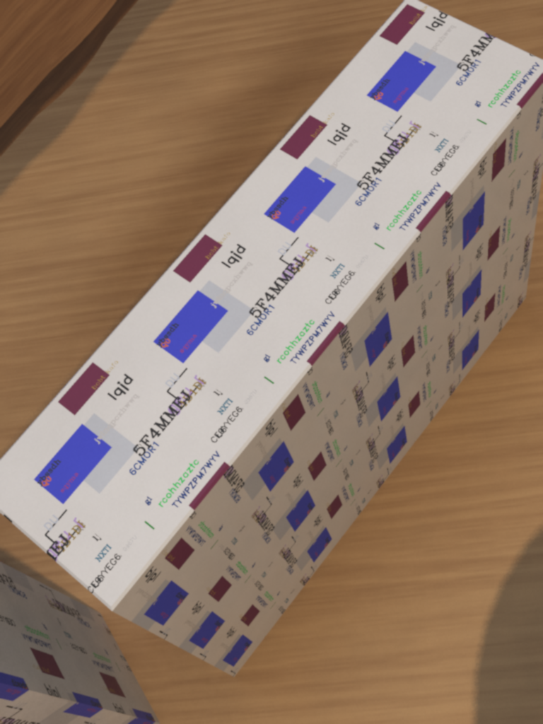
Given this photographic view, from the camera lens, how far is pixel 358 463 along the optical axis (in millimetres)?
386

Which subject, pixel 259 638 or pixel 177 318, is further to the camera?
pixel 259 638

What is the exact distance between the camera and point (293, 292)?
29.7 cm

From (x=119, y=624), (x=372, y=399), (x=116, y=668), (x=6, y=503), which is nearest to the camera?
(x=6, y=503)

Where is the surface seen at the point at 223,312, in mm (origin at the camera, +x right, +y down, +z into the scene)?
(-14, -15, 298)

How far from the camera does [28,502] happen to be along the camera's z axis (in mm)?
284

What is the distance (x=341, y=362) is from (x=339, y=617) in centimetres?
15.4

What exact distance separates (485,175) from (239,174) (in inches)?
8.61

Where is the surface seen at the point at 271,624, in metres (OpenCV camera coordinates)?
(0.000, 0.110, 0.415)

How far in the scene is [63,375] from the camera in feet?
1.59

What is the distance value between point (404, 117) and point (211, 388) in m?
0.11

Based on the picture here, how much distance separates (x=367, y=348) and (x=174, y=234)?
0.702 feet

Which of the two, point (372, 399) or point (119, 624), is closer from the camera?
point (372, 399)

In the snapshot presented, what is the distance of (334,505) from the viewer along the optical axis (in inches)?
15.42

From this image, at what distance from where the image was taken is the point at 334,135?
0.32m

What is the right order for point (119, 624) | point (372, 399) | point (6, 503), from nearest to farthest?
point (6, 503), point (372, 399), point (119, 624)

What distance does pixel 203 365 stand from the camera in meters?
0.29

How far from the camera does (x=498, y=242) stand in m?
0.37

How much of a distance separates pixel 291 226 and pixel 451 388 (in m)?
0.16

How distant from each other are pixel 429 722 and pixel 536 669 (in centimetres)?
4.8

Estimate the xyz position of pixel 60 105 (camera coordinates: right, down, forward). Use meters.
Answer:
(-0.118, -0.143, 0.554)

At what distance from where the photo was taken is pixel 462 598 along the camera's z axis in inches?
16.19
